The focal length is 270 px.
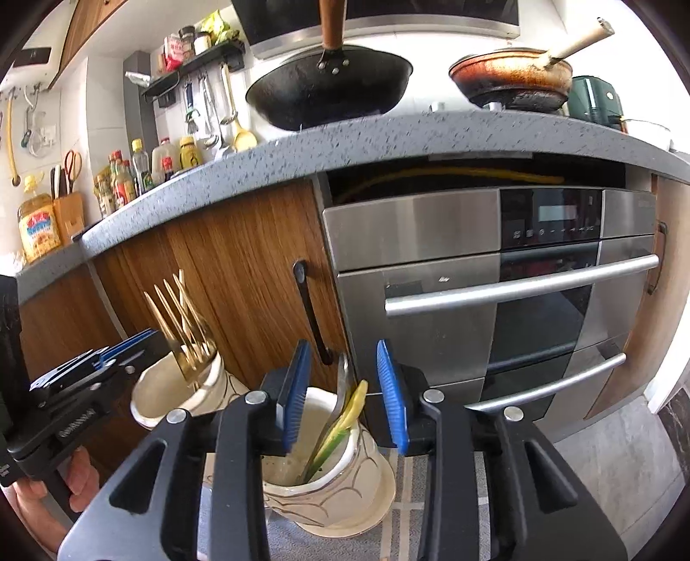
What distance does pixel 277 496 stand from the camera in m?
0.106

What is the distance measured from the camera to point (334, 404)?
0.156 meters

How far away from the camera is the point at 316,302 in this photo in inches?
12.84

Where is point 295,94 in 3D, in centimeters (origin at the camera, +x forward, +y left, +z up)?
(36.1, 7.8, 31.8)

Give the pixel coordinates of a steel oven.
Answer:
[496, 302]

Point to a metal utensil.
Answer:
(340,388)

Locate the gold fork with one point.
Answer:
[192,364]

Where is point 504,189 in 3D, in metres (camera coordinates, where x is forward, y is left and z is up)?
(0.243, -0.182, 0.105)

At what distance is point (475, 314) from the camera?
315 mm

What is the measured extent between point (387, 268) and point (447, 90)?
72.0 centimetres

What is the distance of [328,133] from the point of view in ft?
0.709

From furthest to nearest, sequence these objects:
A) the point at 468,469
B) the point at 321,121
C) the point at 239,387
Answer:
the point at 321,121
the point at 239,387
the point at 468,469

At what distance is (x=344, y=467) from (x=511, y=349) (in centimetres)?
34.3

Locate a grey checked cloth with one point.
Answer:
[408,529]

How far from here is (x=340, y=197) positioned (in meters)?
0.300

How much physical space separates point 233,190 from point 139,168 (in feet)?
2.187

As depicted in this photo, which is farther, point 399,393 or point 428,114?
point 428,114

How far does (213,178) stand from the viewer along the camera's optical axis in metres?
0.243

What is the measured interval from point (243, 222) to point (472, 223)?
26.3 cm

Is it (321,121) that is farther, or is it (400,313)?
(321,121)

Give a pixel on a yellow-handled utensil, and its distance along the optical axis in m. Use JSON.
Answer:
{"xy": [351, 410], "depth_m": 0.128}

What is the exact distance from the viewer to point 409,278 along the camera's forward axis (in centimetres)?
30.3
